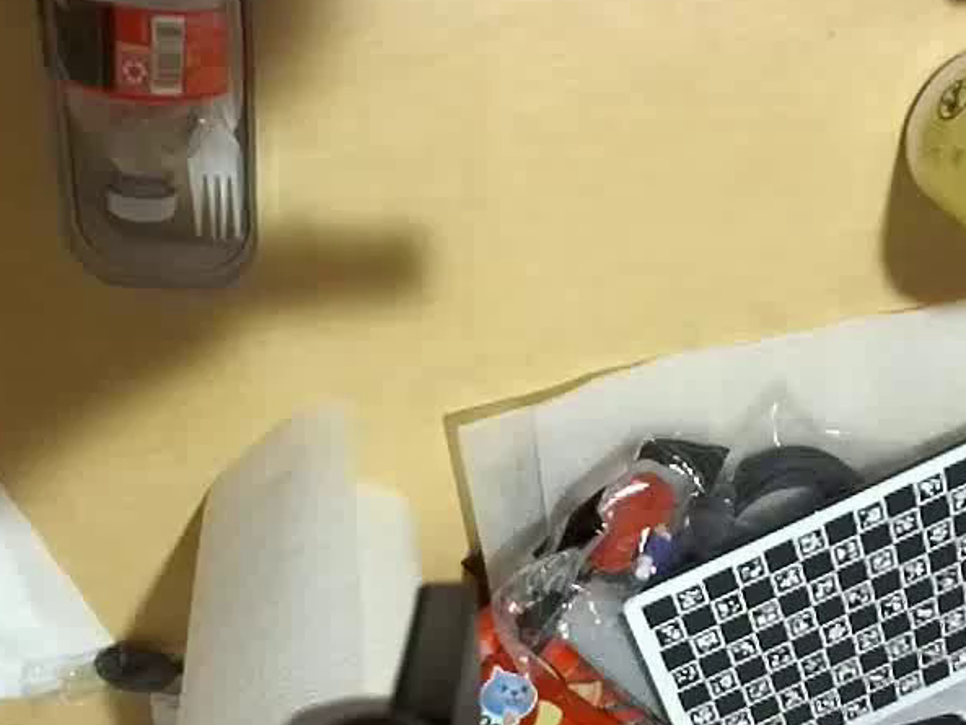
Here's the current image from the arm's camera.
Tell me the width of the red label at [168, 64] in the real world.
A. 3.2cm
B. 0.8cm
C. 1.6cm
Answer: A
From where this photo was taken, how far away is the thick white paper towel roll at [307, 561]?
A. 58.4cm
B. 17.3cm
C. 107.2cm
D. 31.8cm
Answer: A
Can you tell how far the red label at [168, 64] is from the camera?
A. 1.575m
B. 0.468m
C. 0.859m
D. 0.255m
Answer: B
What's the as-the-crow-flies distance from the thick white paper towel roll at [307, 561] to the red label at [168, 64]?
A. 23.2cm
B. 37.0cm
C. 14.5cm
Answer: A
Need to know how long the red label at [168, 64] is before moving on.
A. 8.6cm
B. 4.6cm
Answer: B
